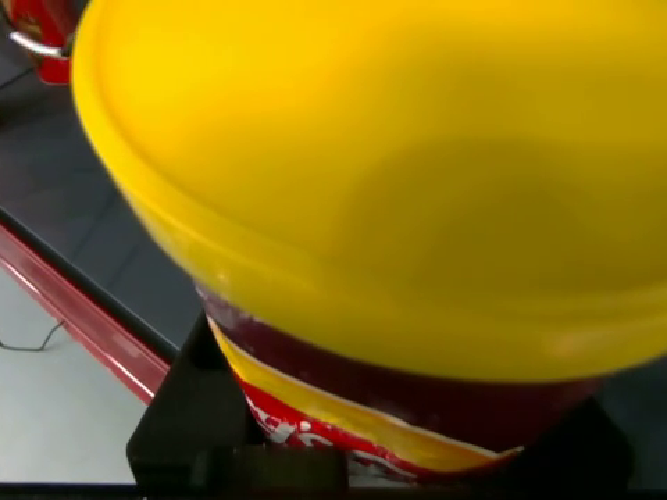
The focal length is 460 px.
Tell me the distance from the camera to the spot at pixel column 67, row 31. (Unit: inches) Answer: 16.7
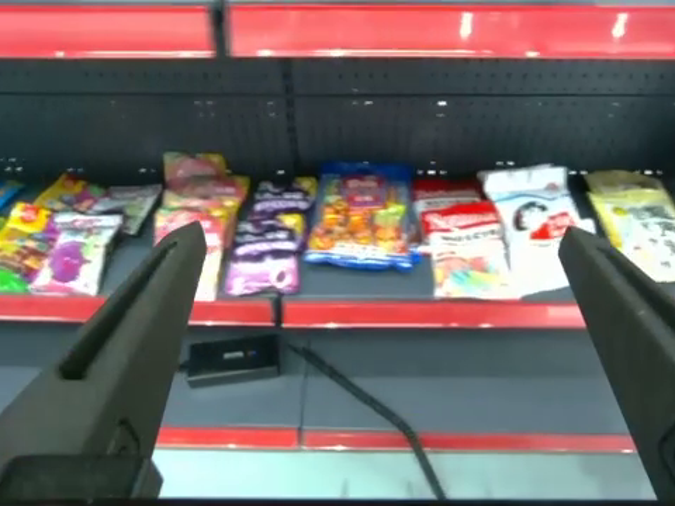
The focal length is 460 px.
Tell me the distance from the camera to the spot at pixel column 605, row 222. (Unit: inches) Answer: 28.9
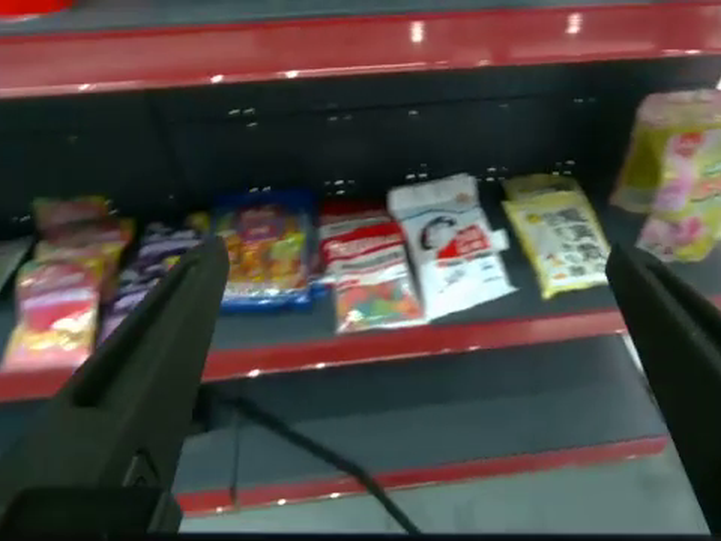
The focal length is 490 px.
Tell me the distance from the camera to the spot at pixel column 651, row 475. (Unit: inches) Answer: 38.3
